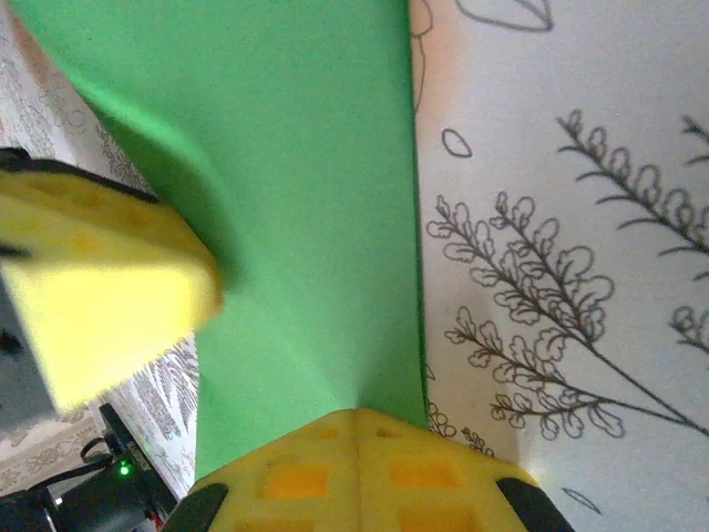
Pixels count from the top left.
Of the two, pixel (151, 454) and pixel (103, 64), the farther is pixel (151, 454).
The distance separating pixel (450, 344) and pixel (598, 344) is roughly 22 millimetres.
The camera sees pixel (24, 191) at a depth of 108 millimetres.
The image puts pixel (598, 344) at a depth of 49 millimetres.
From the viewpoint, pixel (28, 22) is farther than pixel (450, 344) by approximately 88 millimetres.
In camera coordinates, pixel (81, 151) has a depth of 169 millimetres.
